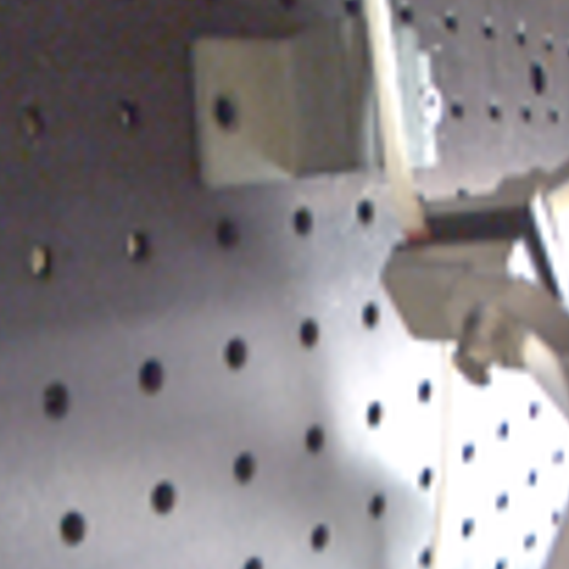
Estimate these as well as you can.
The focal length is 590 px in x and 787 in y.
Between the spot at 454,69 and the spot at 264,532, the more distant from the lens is the spot at 454,69.
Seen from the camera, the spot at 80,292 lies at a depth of 13.3 centimeters.
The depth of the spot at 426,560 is 21.7 centimeters.
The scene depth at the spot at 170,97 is 14.4 centimeters.
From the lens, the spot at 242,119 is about 15.2 centimeters away.
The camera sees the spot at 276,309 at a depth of 16.5 centimeters.
